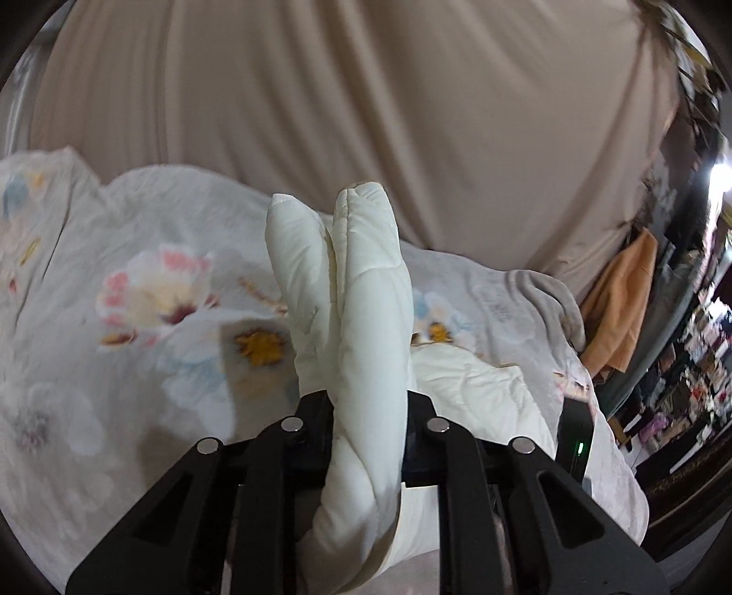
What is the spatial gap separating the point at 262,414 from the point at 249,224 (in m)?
0.357

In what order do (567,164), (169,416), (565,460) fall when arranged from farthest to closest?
(567,164) > (169,416) > (565,460)

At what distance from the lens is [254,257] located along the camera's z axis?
456 millimetres

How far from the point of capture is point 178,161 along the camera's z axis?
42.9cm

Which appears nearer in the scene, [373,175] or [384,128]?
[384,128]

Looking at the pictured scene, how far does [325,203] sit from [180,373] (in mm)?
432

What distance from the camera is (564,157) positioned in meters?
0.489

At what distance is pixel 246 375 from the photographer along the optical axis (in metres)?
0.311

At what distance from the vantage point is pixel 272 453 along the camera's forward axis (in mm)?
64

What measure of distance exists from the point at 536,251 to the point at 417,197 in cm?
44.5

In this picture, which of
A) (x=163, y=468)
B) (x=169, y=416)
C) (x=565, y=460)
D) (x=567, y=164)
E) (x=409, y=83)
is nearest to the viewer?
(x=565, y=460)

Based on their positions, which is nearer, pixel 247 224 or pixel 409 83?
pixel 409 83

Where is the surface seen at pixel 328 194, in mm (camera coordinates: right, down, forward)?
(-74, -212, 546)

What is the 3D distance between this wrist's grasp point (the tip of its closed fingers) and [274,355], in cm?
25.3

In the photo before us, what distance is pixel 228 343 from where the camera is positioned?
33.4 cm

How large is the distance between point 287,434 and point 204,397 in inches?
10.06

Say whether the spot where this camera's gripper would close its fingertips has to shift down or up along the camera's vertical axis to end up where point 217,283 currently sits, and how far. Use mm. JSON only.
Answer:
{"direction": "up", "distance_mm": 58}

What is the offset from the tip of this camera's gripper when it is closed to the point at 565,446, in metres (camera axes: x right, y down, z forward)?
(0.145, 0.071, 0.014)

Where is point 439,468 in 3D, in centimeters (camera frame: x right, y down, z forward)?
(2.0, 4.6, 6.5)

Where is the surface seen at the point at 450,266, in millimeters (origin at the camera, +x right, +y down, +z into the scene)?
(215, -80, 686)

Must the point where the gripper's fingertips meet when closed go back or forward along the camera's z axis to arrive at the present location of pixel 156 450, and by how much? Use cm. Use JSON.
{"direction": "forward", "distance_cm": 6.1}

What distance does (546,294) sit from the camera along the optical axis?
68.6 cm

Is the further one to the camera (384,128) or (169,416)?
(384,128)

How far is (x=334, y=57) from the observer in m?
0.330

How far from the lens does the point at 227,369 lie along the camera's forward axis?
305 millimetres

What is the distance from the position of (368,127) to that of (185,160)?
0.368 meters

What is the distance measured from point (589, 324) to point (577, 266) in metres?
0.230
